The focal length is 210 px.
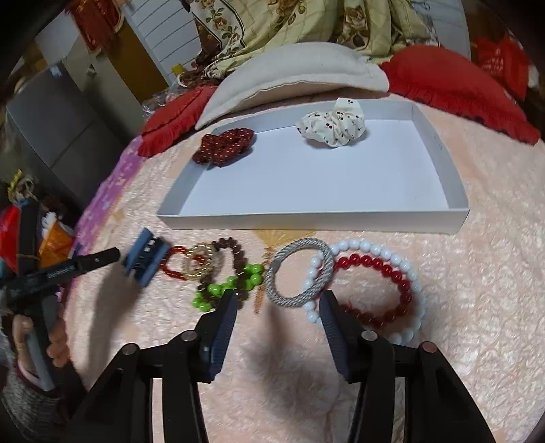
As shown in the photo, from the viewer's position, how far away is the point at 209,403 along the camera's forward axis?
130mm

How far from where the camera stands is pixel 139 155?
0.59m

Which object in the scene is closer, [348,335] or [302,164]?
[348,335]

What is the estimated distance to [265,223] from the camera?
0.19 m

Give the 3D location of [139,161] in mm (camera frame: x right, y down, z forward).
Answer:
(-453, -273, 564)

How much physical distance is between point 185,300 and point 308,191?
0.549ft

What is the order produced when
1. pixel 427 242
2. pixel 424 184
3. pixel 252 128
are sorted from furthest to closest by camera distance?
pixel 252 128, pixel 424 184, pixel 427 242

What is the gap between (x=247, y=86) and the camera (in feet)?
1.12

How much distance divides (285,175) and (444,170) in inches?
7.02

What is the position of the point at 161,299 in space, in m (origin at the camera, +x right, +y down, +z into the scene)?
(-0.126, 0.064, 0.205)

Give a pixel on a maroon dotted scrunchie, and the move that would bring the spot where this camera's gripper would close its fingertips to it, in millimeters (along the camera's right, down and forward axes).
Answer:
(223, 146), offset (-80, -185, 166)

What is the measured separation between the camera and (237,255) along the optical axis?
0.20 m

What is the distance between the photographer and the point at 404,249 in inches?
5.76

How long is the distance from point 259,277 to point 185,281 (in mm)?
87

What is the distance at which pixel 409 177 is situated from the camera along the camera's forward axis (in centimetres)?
17.6

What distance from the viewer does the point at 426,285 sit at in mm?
125

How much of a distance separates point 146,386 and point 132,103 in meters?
1.81

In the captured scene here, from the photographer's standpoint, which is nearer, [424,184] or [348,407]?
[348,407]
